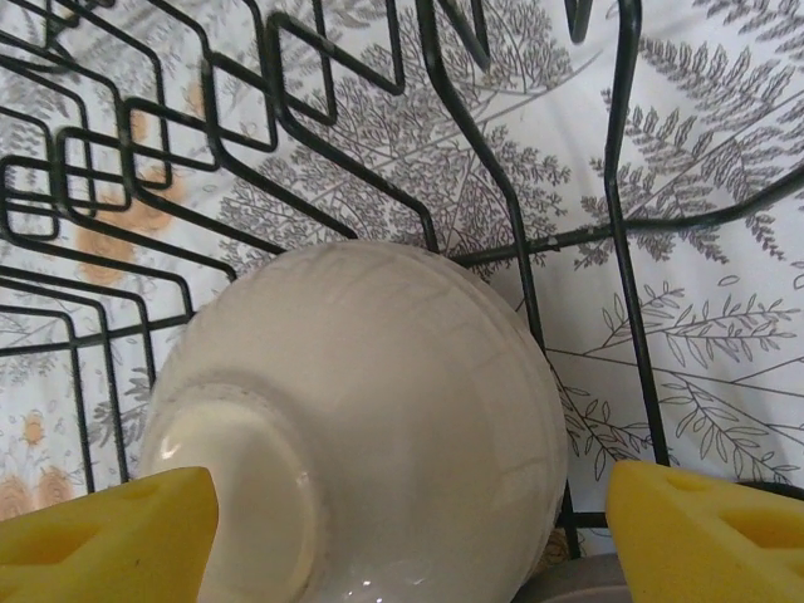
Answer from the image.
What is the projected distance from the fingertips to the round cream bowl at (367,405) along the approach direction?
8mm
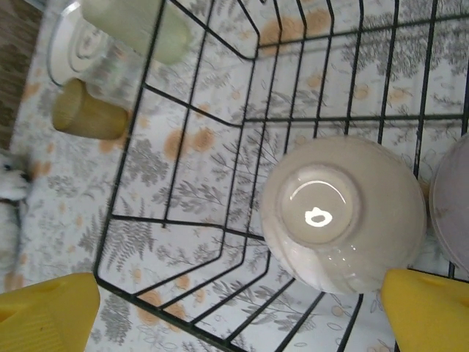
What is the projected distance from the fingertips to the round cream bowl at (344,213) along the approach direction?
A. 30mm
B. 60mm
B
